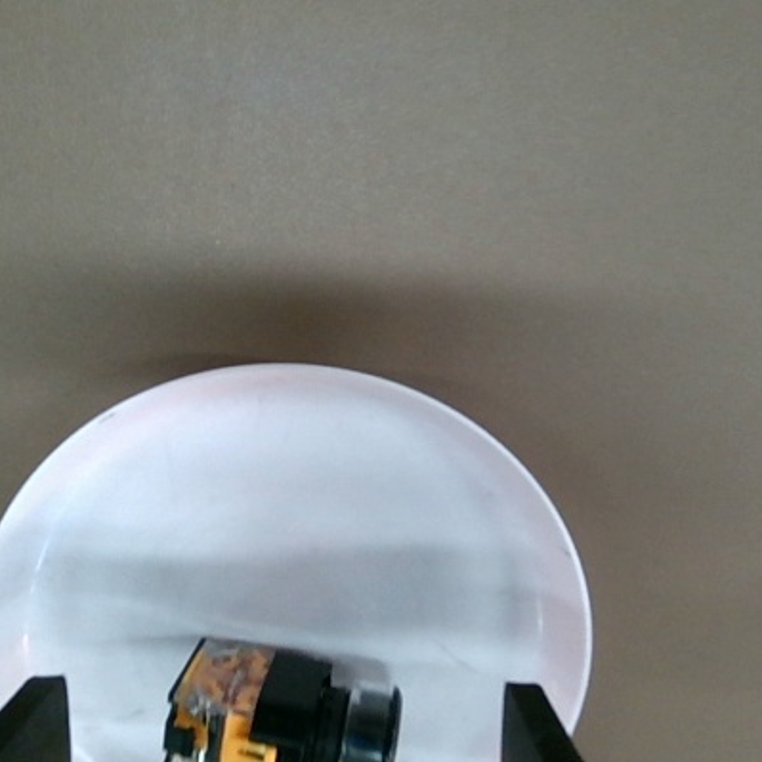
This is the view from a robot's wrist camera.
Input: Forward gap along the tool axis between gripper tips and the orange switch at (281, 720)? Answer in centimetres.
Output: 4.2 cm
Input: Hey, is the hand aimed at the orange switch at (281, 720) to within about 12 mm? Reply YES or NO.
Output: NO
